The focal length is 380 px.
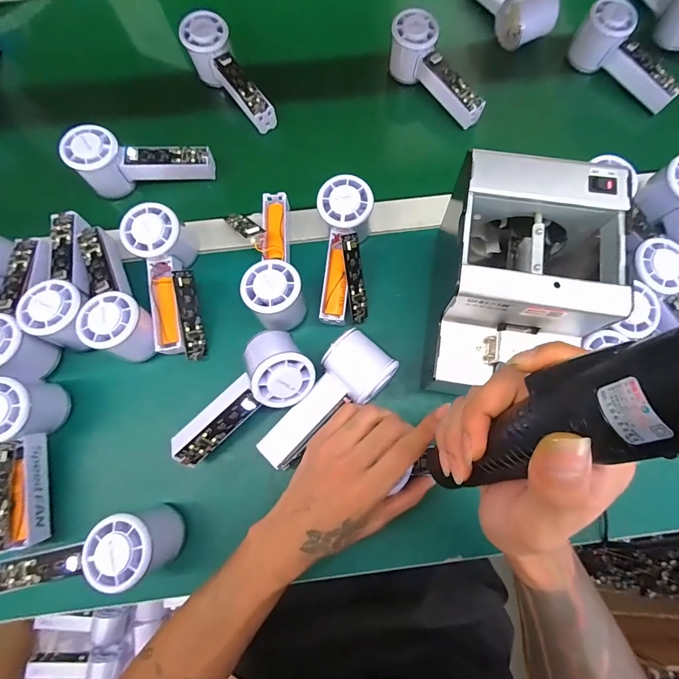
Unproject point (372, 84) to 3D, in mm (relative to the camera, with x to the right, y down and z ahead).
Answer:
(47, -344, 506)

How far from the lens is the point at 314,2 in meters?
0.630

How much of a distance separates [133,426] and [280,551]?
0.224 metres

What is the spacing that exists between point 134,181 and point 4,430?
0.299 meters

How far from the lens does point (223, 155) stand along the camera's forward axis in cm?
48.8

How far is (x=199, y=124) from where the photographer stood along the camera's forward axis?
497 millimetres

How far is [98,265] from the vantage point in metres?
0.411

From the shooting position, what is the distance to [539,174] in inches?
10.99

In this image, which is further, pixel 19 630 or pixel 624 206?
pixel 19 630

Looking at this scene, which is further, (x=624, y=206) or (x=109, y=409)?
(x=109, y=409)

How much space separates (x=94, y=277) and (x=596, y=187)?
46.3cm

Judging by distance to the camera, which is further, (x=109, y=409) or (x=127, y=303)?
(x=109, y=409)

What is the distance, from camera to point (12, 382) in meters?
0.359

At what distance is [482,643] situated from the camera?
429 millimetres

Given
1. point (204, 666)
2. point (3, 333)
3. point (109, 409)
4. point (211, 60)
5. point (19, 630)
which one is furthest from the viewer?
point (19, 630)

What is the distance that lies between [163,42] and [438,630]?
0.998m

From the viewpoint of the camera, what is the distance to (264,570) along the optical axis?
1.004ft

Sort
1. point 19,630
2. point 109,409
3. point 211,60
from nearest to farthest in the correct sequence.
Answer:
point 109,409, point 211,60, point 19,630

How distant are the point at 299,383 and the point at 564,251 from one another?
0.894 feet

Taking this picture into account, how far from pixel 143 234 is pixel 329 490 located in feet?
1.005

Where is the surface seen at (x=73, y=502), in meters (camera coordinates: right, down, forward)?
(-0.263, 0.163, 0.400)

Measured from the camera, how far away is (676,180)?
36.7 centimetres

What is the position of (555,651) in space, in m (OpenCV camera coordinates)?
(0.146, 0.209, 0.246)
